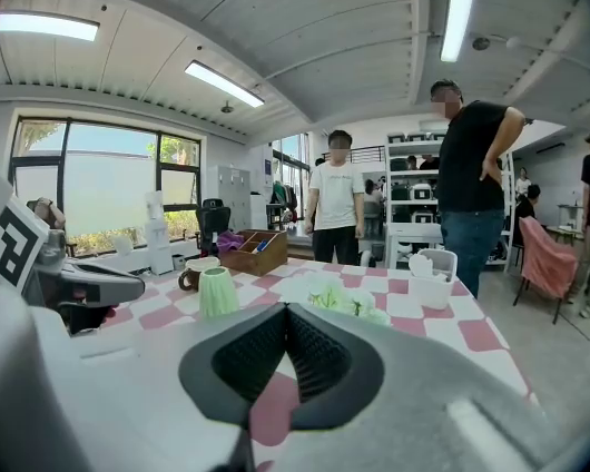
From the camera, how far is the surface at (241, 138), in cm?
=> 359.9 cm
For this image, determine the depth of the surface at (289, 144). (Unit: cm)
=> 597.1 cm
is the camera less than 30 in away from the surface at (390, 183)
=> Nope
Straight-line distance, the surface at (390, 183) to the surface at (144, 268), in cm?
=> 407.0 cm
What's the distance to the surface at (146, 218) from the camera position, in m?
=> 2.389 m
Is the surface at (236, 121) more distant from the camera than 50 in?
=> Yep
